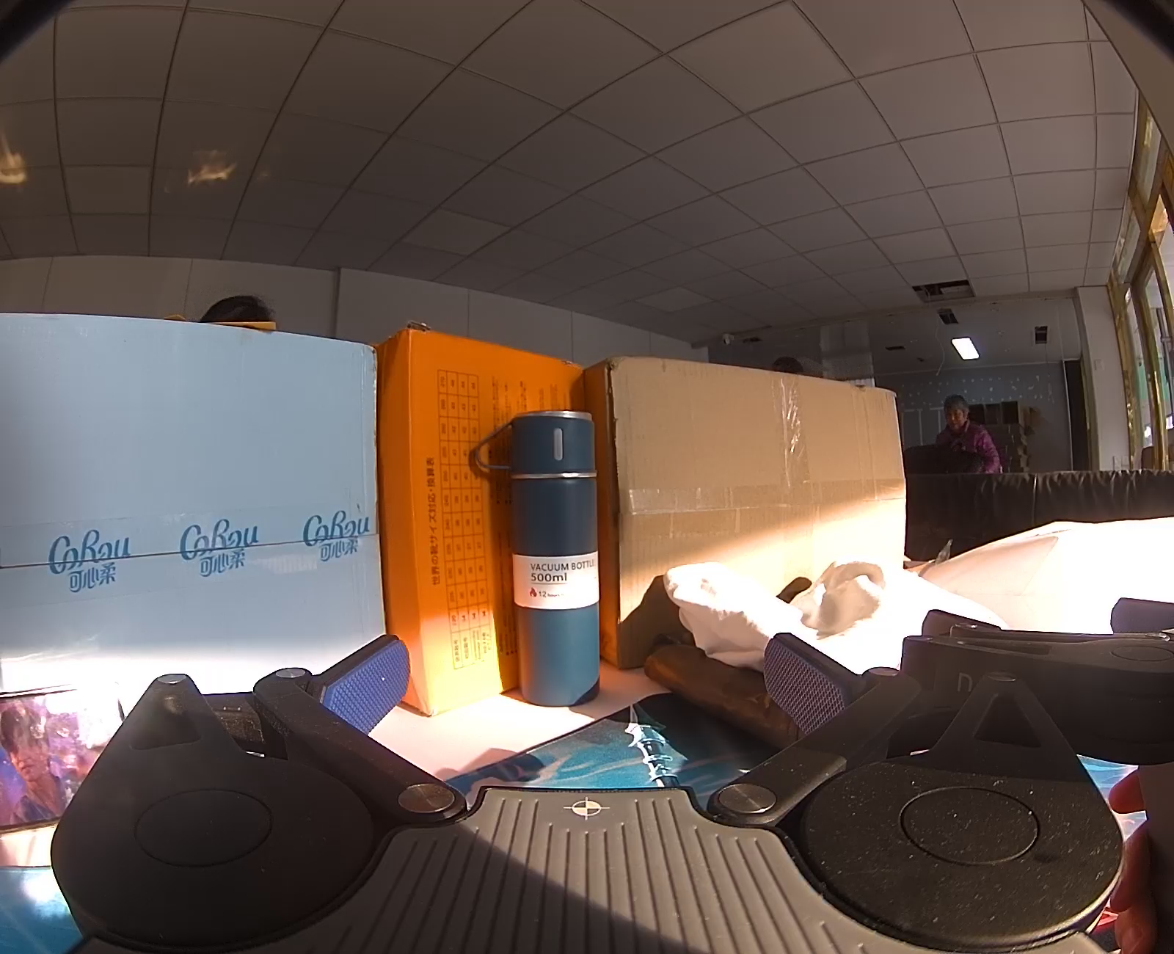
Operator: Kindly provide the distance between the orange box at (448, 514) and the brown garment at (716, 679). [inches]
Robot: Around 9.0 in.
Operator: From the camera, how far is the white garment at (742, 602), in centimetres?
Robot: Around 40.0 cm.
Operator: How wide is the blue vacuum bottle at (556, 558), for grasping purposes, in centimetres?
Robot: Around 6.4 cm.
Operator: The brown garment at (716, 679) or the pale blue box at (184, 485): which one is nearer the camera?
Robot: The pale blue box.
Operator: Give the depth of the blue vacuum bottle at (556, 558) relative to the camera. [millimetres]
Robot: Around 402 mm.
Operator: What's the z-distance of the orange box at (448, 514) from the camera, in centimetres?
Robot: Around 40.1 cm.
